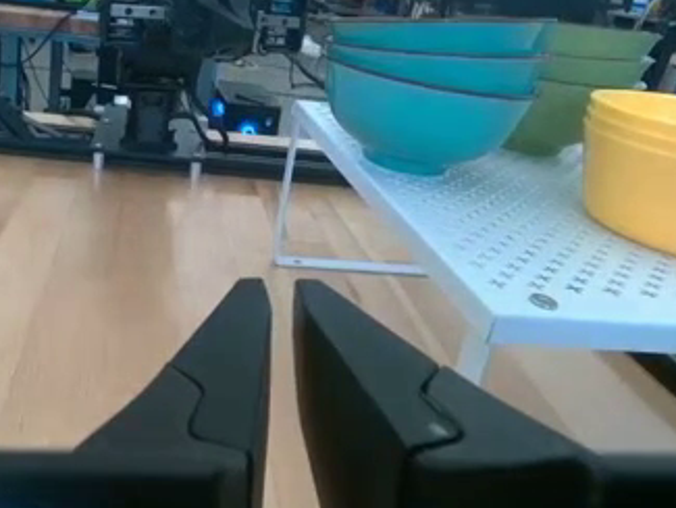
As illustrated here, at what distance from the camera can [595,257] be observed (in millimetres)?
324

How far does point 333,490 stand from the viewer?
8.5 centimetres

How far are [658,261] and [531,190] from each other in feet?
0.298

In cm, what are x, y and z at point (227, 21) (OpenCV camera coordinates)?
(-8.6, -18.2, 51.6)

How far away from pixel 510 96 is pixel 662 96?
3.87 inches

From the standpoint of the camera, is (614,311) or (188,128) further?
(188,128)

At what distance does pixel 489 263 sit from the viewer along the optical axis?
0.957ft

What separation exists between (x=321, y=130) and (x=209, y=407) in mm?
385

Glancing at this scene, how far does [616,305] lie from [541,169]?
0.195 meters

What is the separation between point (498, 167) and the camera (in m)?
0.441

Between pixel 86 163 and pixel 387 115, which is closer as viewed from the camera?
pixel 387 115

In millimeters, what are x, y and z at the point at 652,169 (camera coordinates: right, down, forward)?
(138, -39, 334)

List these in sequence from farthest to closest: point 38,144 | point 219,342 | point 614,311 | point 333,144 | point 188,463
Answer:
point 38,144, point 333,144, point 614,311, point 219,342, point 188,463

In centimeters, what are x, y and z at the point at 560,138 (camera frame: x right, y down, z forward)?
(14.2, -7.7, 47.5)

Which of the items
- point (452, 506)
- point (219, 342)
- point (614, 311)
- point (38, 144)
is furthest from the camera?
point (38, 144)

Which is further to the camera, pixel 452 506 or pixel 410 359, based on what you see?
pixel 410 359

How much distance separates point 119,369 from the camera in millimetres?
413

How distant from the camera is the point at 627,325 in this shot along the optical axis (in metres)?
0.267

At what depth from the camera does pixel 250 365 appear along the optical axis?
74mm

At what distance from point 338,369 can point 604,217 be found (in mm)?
309

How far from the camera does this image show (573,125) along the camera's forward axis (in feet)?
1.537

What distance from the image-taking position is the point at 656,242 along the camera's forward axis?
0.344 meters

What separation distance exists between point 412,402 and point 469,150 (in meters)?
0.320
